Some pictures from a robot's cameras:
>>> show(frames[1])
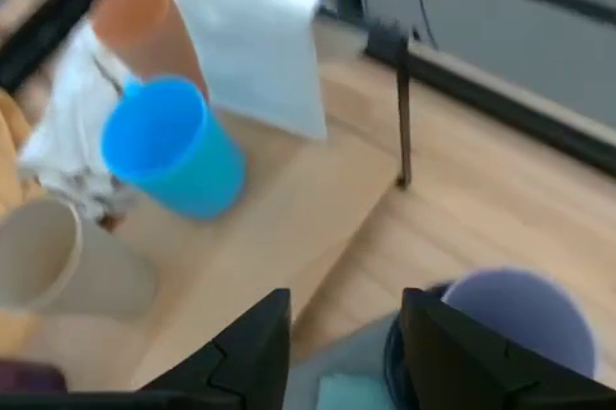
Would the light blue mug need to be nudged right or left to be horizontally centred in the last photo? right
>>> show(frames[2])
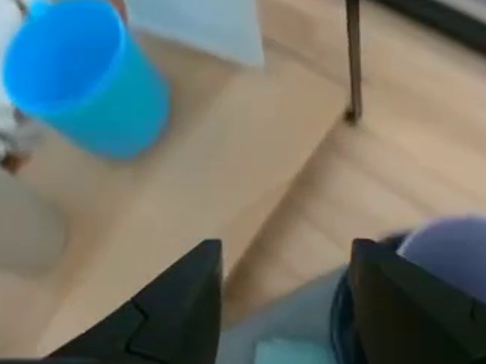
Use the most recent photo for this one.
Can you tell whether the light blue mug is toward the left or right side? left
